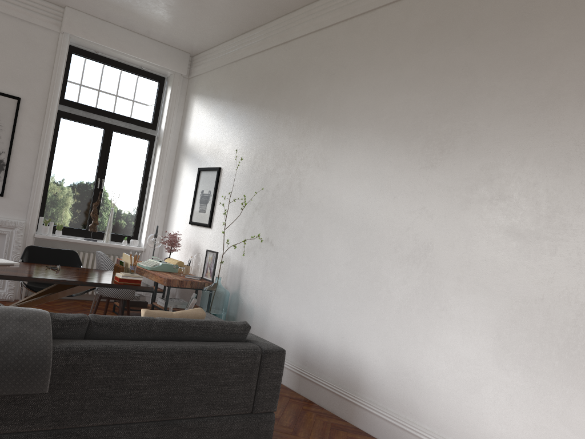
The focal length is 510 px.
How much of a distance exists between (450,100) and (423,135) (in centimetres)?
33

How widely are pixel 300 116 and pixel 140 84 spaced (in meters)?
3.60

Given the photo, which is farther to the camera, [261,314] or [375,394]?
[261,314]

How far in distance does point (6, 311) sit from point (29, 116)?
4.94 meters

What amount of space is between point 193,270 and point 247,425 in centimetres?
313

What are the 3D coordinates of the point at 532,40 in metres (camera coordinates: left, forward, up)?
(-1.61, 3.40, 1.27)

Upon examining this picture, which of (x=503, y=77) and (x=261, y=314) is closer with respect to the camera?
(x=503, y=77)

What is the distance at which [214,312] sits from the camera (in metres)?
5.62

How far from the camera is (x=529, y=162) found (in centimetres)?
329

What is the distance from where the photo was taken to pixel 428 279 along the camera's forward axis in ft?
12.5

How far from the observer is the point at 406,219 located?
4.05 meters

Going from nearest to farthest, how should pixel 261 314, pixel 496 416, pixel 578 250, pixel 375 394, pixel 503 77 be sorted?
pixel 578 250 → pixel 496 416 → pixel 503 77 → pixel 375 394 → pixel 261 314

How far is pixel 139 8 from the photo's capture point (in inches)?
255

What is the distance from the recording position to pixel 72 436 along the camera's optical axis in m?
2.75

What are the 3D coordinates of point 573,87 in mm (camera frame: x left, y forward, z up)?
(-1742, 3136, 884)

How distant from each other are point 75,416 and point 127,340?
0.49 metres

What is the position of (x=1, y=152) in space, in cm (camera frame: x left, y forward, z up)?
(379, 659, 101)

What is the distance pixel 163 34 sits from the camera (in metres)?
7.24

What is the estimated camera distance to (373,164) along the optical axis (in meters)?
4.44

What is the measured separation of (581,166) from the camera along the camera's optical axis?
3029mm

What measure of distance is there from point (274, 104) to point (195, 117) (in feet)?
7.01

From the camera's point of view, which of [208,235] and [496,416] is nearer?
[496,416]

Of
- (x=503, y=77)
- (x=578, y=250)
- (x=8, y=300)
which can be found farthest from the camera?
(x=8, y=300)
